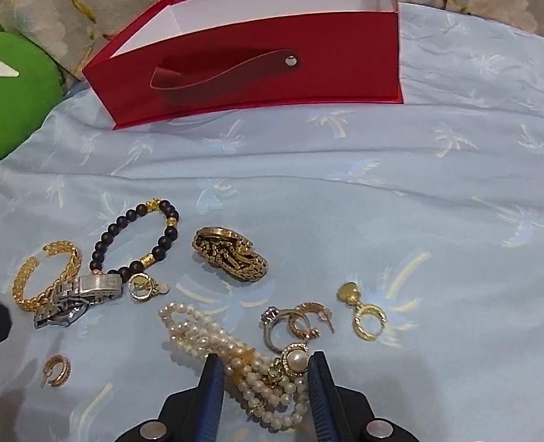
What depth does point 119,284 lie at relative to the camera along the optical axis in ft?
0.577

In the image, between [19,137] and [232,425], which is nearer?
[232,425]

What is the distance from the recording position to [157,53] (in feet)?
0.973

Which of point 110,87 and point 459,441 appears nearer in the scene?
point 459,441

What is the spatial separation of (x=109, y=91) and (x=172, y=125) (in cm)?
9.4

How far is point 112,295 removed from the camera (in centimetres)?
17.6

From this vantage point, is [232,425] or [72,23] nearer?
[232,425]

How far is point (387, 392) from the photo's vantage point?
0.115m

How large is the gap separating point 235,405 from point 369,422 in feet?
0.220

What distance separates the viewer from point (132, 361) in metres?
0.144

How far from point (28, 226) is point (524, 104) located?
1.654 feet

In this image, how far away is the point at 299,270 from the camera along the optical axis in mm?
168

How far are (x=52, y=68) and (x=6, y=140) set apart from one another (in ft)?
0.538

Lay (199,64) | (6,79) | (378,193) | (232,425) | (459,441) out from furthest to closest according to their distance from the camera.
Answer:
(6,79) → (199,64) → (378,193) → (232,425) → (459,441)

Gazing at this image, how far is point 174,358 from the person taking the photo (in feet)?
0.466

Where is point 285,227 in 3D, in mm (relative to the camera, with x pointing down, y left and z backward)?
(4, -7, -190)

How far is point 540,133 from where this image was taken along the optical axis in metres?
0.239

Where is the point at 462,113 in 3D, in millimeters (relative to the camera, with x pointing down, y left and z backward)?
(-104, -170, -269)

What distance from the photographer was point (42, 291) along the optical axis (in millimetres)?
192

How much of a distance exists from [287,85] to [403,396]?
0.910ft

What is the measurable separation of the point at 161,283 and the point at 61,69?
2.031ft

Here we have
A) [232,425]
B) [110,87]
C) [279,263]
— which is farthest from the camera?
[110,87]

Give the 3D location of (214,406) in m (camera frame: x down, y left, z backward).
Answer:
(0.056, 0.018, -0.094)
